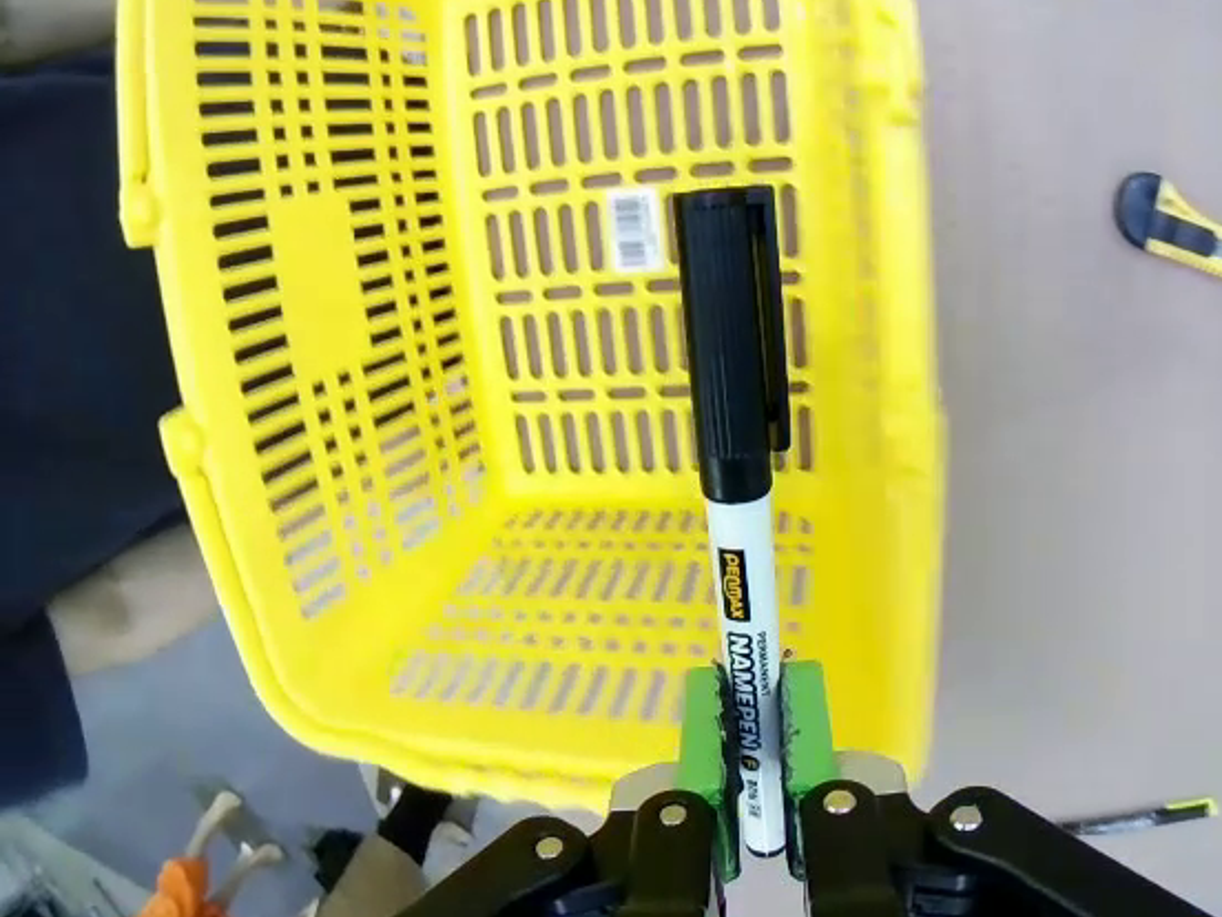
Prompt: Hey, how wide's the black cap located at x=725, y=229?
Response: 14 mm.

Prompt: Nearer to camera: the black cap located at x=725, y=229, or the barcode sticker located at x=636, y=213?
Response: The black cap.

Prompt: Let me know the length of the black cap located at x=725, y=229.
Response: 46 mm.

